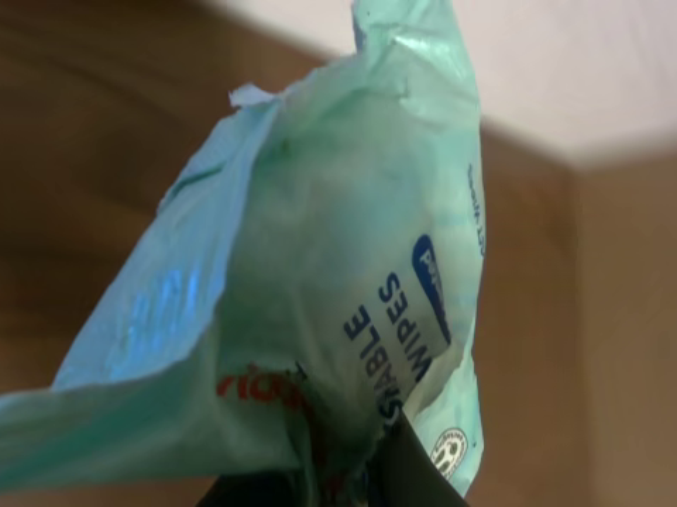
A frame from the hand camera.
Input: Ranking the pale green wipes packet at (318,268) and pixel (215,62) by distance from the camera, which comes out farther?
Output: pixel (215,62)
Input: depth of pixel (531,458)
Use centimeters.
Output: 46.0
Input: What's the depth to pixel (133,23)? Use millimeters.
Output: 190
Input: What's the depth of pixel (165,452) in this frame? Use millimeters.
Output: 60
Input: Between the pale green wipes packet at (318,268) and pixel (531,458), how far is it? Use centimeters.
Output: 47.6
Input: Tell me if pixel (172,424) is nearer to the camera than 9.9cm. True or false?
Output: true
